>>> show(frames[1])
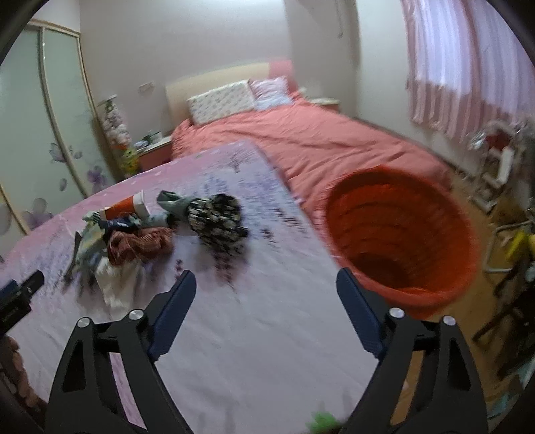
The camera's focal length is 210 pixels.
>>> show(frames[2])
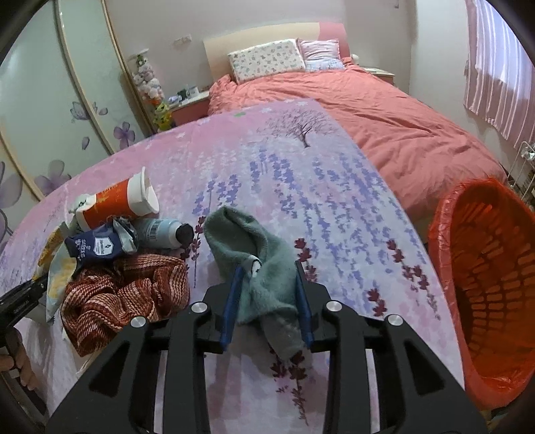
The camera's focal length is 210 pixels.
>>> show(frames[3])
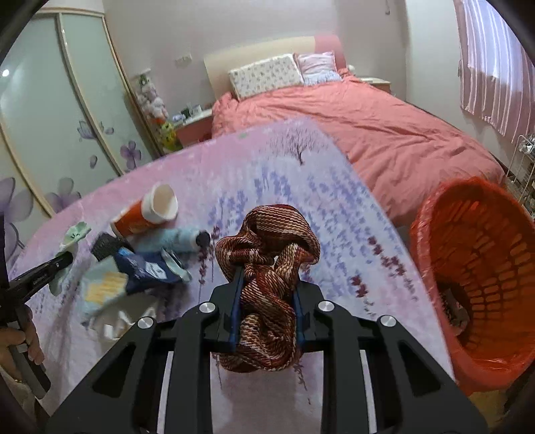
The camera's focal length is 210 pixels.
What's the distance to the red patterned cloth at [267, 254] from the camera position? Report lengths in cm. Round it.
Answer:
11 centimeters
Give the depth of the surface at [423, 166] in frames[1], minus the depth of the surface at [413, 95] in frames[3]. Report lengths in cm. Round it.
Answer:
-119 centimeters
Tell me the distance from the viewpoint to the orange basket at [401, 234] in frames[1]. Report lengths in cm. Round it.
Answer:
37 centimeters
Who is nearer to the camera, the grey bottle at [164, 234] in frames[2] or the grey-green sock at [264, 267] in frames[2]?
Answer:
The grey-green sock
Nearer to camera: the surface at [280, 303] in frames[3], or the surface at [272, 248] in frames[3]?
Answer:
The surface at [280, 303] in frames[3]
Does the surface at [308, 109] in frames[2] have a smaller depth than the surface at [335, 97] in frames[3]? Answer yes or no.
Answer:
Yes
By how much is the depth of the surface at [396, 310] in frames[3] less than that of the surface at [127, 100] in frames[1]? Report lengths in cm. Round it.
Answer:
147 centimeters
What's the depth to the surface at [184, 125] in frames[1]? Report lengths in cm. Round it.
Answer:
178 centimeters
